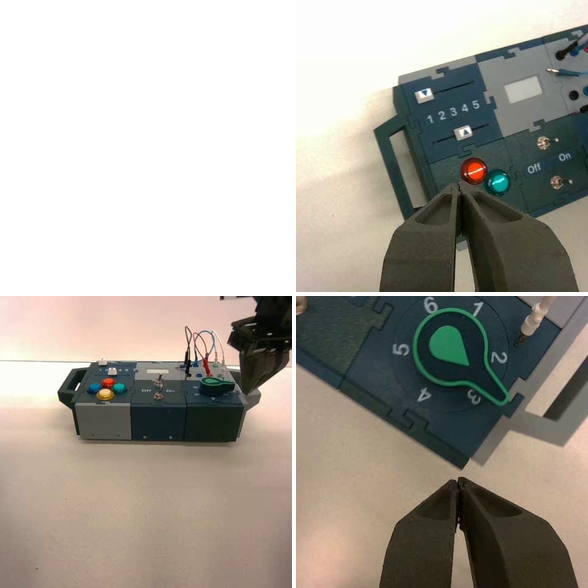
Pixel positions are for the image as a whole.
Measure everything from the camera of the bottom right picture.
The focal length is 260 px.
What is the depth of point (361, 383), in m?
0.167
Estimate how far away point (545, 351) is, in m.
0.158
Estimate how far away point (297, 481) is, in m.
0.279
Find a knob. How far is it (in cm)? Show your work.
Location: (451, 348)
Edge pixels: (423, 374), (486, 351)
Apparent size = √((486 - 423)² + (374 - 351)²) = 67 px
Physical size ≈ 3.7 cm
Depth = focal length × physical size / apparent size = 260 × 3.7 / 67 = 14.4 cm
